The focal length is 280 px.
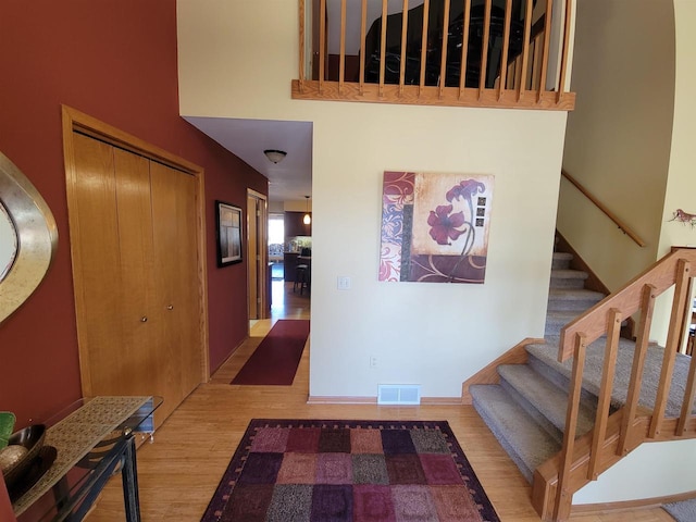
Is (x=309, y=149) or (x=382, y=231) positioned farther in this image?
(x=309, y=149)

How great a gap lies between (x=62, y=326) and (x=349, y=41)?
3910 millimetres

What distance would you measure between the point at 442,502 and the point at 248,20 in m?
3.37

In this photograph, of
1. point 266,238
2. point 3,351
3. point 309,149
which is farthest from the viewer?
point 266,238

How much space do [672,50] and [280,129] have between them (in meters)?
3.29

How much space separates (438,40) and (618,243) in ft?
8.43

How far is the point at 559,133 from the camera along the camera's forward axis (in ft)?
7.10

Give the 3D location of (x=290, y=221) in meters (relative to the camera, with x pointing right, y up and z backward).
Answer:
(-1.84, 1.28, -9.02)

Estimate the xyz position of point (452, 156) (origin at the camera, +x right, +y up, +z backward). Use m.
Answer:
(0.82, 0.82, -2.18)

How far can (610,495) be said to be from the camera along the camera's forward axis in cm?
151

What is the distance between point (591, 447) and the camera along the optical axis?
143cm

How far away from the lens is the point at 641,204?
255 cm

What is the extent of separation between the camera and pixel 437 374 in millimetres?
2383

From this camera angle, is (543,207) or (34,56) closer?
(34,56)

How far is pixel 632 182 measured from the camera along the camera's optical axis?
263 centimetres

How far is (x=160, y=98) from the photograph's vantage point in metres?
1.94

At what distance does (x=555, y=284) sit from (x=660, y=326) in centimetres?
83

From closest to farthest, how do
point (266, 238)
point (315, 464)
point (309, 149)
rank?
point (315, 464), point (309, 149), point (266, 238)

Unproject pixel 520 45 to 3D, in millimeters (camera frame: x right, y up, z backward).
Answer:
(1464, 1833, -2375)

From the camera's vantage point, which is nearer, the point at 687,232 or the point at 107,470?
the point at 107,470

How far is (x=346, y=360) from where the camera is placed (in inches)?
92.7

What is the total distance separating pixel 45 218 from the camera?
115 cm

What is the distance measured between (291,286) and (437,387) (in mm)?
5786
